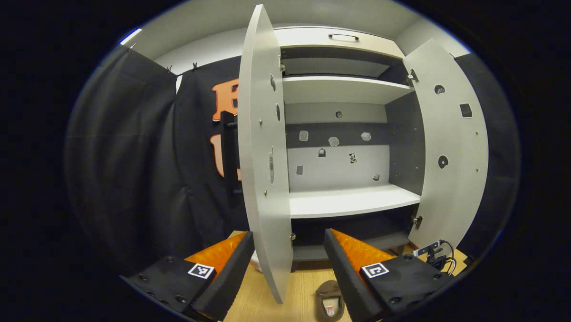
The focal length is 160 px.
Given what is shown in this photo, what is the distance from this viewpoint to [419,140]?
0.38m

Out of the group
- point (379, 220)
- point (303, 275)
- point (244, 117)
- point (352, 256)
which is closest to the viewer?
point (352, 256)

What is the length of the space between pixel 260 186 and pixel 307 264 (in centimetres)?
58.3

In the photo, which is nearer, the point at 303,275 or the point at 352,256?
the point at 352,256

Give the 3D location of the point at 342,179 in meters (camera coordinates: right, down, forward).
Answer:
(0.248, 0.090, 0.623)

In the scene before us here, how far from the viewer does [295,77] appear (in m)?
0.42

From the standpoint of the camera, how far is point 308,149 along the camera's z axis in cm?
63.4

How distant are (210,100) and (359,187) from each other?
3.680 ft

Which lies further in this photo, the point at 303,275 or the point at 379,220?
the point at 379,220

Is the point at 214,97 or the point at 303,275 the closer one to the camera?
the point at 303,275

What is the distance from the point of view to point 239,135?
14.9 centimetres

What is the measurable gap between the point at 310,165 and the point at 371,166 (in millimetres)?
281

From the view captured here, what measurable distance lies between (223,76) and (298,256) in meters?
1.31

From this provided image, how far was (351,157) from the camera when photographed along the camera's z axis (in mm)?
614

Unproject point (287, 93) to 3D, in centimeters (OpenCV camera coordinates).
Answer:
(0.6, -28.8, 51.8)

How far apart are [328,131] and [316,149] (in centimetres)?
10.5

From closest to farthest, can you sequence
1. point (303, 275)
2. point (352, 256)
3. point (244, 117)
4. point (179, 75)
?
point (352, 256) < point (244, 117) < point (303, 275) < point (179, 75)

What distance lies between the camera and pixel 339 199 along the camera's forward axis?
19.25 inches

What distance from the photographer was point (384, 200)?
418 millimetres

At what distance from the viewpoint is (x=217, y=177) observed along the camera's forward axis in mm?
990

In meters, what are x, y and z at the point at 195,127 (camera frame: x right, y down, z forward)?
(-0.649, -0.272, 0.933)

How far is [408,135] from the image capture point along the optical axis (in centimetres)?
44.0

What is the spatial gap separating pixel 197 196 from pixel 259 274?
0.72 meters
